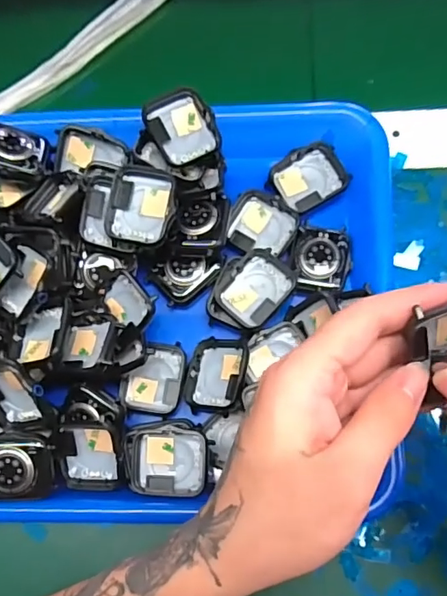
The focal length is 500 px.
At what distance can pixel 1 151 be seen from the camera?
316 mm

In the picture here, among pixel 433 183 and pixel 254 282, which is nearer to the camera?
pixel 254 282

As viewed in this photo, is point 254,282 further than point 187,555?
Yes

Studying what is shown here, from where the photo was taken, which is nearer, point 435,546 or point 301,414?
point 301,414

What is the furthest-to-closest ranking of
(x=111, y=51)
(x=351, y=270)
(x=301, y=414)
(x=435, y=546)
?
1. (x=111, y=51)
2. (x=351, y=270)
3. (x=435, y=546)
4. (x=301, y=414)

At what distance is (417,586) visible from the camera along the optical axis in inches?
10.32

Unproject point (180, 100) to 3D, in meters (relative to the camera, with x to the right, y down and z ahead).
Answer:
(-0.027, -0.113, 0.331)

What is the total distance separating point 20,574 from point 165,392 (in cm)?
22.4

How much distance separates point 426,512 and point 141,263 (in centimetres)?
22.9

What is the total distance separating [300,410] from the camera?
0.589 feet

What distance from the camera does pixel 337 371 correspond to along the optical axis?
18.9 centimetres

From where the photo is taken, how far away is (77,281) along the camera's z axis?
303 mm

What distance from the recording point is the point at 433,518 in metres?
0.273

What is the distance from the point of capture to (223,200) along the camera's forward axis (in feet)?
1.057

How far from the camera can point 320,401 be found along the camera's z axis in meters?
0.183

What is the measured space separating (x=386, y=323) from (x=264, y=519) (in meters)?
0.090

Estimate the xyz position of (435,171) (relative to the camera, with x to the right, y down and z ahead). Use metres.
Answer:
(0.136, -0.076, 0.350)

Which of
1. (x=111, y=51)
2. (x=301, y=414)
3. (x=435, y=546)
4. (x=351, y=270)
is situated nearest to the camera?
(x=301, y=414)

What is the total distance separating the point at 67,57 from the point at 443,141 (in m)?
0.264

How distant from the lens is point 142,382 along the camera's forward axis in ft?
0.996

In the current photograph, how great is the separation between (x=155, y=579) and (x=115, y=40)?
0.369 metres

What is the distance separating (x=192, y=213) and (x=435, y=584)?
262 mm

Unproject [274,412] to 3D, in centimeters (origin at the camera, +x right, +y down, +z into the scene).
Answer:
(1.9, 4.3, 18.0)
